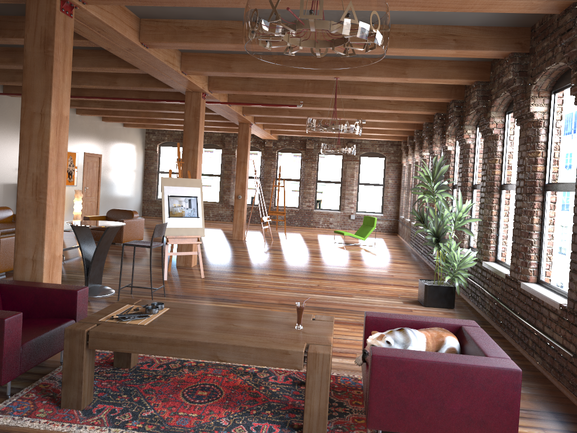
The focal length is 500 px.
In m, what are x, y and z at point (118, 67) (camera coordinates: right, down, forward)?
(-2.51, -1.86, 7.36)

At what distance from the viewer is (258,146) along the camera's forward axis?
17938 mm

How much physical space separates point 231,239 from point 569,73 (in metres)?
9.81

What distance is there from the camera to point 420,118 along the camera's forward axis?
11.2m

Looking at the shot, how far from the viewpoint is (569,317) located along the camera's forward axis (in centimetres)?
412

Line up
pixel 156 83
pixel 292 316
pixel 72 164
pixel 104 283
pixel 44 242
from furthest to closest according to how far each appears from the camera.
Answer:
pixel 72 164 → pixel 156 83 → pixel 104 283 → pixel 44 242 → pixel 292 316

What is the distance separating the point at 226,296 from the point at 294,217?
11.2 metres

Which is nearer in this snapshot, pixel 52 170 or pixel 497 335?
pixel 52 170

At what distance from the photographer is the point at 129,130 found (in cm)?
1703

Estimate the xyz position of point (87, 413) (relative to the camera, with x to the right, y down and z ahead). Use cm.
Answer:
(-130, 142, 323)

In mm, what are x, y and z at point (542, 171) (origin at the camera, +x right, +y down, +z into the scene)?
(2652, -232, 5203)

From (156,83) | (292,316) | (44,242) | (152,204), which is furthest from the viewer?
(152,204)

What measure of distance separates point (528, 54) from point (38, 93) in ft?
16.0

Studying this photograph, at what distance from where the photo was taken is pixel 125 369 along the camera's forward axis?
4008 millimetres

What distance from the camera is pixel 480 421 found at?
114 inches

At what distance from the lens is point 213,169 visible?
60.3ft

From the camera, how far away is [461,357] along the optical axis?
9.87 ft

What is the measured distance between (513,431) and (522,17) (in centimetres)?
397

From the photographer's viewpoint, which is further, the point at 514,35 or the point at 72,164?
the point at 72,164

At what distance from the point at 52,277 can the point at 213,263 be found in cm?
489

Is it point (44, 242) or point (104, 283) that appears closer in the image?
point (44, 242)

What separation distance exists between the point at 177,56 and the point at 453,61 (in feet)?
12.6

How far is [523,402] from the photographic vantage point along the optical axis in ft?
12.7
